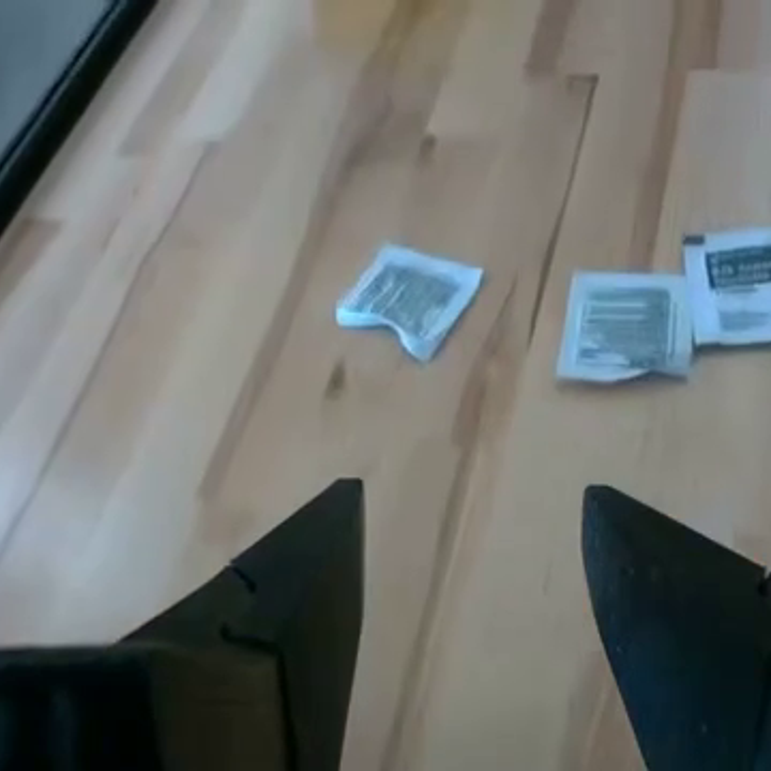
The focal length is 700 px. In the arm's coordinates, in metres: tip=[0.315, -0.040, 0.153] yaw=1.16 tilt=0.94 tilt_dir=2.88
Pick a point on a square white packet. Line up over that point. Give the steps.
Square white packet: pixel (628, 322)
Spot straight below the gripper: (544, 686)
Offset right in the image: about 0.049 m
Offset up in the image: about 0.137 m
Image right, in the arm's axes = (cos(yaw), sin(yaw)) = (cos(1.16), sin(1.16)) = (0.399, 0.917)
Image up, in the arm's axes = (-sin(yaw), cos(yaw)) = (-0.917, 0.399)
Move = offset right * image right + offset up * image up = 0.049 * (0.399, 0.917) + 0.137 * (-0.917, 0.399) = (-0.106, 0.100) m
Target = tip + move = (0.315, -0.040) + (-0.106, 0.100) = (0.209, 0.060) m
Distance to move = sqrt((-0.106)^2 + 0.100^2) = 0.146 m
Lined up to begin with (within 0.02 m)? 0.146 >= 0.02, so no
